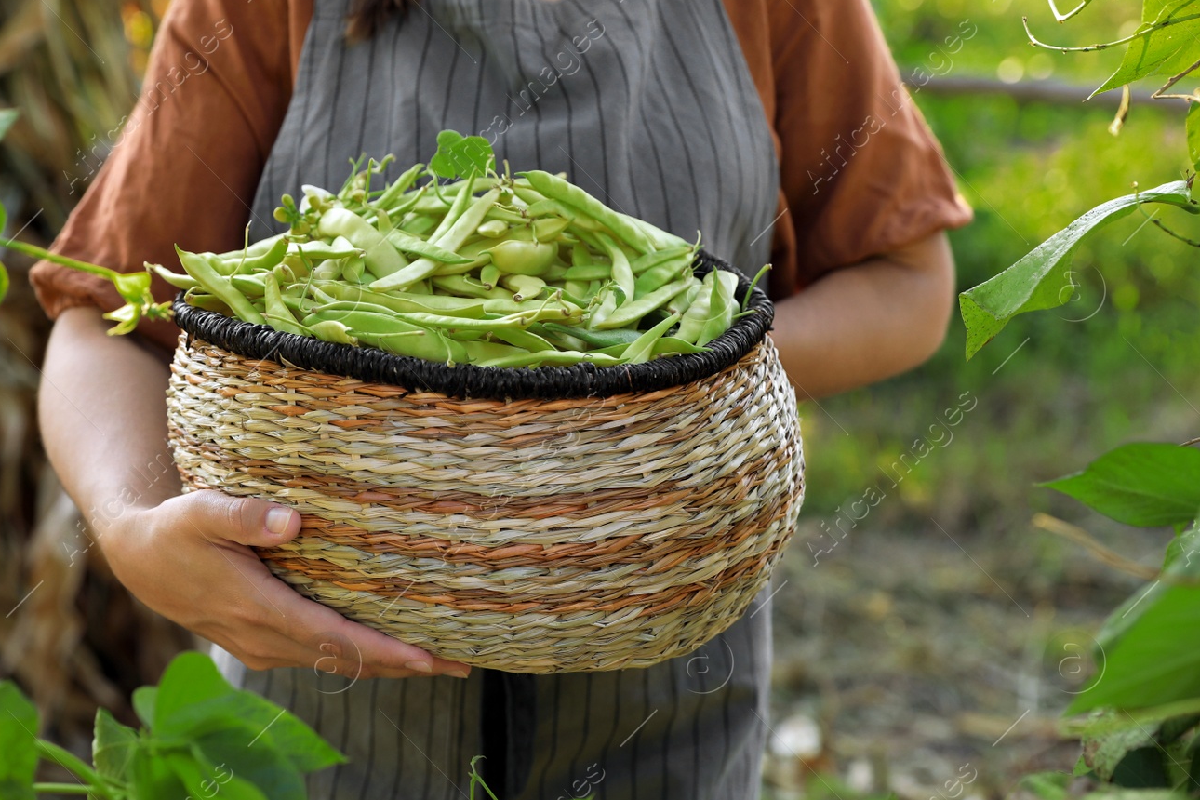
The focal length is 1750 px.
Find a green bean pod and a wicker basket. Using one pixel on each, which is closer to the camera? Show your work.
Green bean pod: at (591, 208), depth ≈ 94.7 cm
Wicker basket: at (505, 486), depth ≈ 81.8 cm
Comparison: 81.8 < 94.7
Answer: wicker basket
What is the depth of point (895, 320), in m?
1.216
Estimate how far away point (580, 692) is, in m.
1.126
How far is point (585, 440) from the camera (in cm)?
82.0
